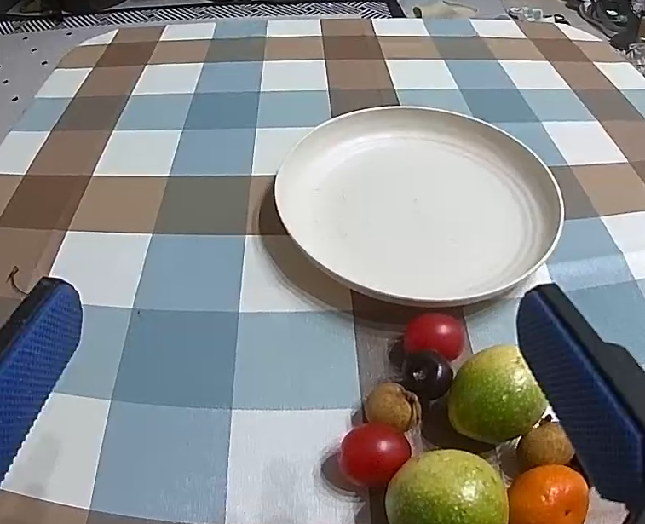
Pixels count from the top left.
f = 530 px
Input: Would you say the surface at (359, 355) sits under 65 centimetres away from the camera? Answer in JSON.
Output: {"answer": true}
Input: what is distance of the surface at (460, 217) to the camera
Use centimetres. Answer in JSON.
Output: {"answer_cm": 41.3}
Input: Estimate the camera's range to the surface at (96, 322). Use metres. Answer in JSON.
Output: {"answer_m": 0.342}
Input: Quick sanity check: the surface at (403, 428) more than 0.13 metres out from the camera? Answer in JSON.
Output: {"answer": true}
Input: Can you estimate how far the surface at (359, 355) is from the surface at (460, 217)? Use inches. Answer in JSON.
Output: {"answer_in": 5.9}
